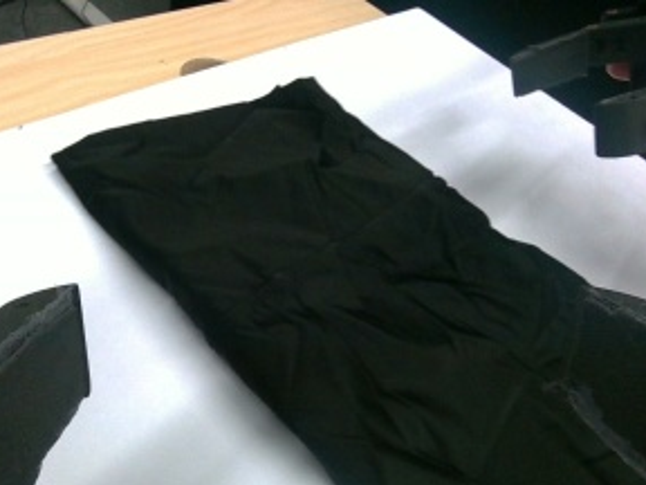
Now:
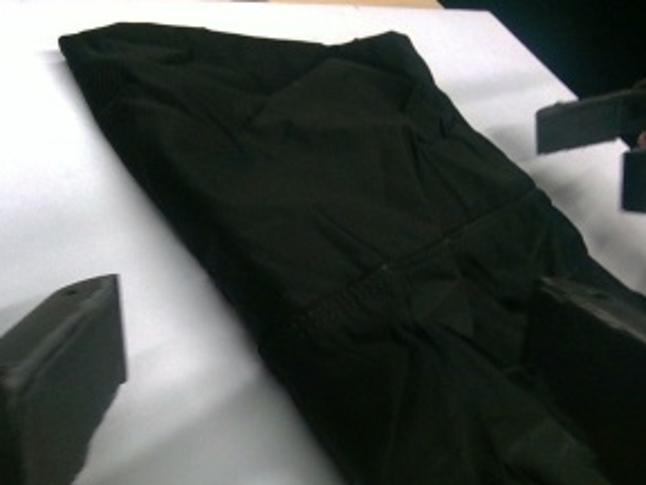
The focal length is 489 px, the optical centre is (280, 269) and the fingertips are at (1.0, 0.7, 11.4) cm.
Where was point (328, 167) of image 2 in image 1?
[252, 203]
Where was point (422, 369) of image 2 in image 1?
[307, 337]
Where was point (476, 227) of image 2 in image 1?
[378, 223]
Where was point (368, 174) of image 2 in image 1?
[284, 201]
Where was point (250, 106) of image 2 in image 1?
[192, 170]
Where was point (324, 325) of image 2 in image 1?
[239, 320]
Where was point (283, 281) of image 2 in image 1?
[211, 297]
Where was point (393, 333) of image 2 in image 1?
[283, 317]
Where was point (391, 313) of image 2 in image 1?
[280, 305]
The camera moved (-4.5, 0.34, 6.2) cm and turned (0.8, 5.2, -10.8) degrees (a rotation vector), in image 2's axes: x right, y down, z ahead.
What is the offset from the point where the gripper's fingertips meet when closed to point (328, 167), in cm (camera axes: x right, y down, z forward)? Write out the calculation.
In image 1: (252, 203)
Lens distortion: small
Without the rotation = (252, 203) rotated by (-0.8, -5.2, 10.8) degrees = (220, 201)
Shift in x = 220 − 328 = -108 px
Pixels from centre = 220 − 280 = -60 px
Depth = (focal length × move right − pixels from centre × move ahead) / shift = (489 × (-4.5) − (-60) × 6.2) / (-108) = (-2200.5 − (-372)) / (-108) = -1828.5 / (-108) = 16.9 cm
Right of the camera = (x − centre x) × depth / focal length = (328 − 280) × 16.9 / 489 = 1.7 cm
Down from the camera = (y − centre y) × depth / focal length = (167 − 269) × 16.9 / 489 = -3.5 cm
Offset = (right, down, depth) − fingertips = (1.7, -3.5, 16.9) − (1.0, 0.7, 11.4) = (0.7, -4.2, 5.5) cm
Would the fingertips close on that exact spot? no
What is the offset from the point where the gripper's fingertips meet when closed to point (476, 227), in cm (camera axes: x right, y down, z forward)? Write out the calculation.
In image 1: (378, 223)
Lens distortion: small
Without the rotation = (378, 223) rotated by (-0.8, -5.2, 10.8) degrees = (339, 245)
Shift in x = 339 − 476 = -137 px
Pixels from centre = 339 − 280 = 59 px
Depth = (focal length × move right − pixels from centre × move ahead) / shift = (489 × (-4.5) − 59 × 6.2) / (-137) = (-2200.5 − 365.8) / (-137) = -2566.3 / (-137) = 18.7 cm
Right of the camera = (x − centre x) × depth / focal length = (476 − 280) × 18.7 / 489 = 7.5 cm
Down from the camera = (y − centre y) × depth / focal length = (227 − 269) × 18.7 / 489 = -1.6 cm
Offset = (right, down, depth) − fingertips = (7.5, -1.6, 18.7) − (1.0, 0.7, 11.4) = (6.5, -2.3, 7.3) cm
Would the fingertips close on that exact spot? no
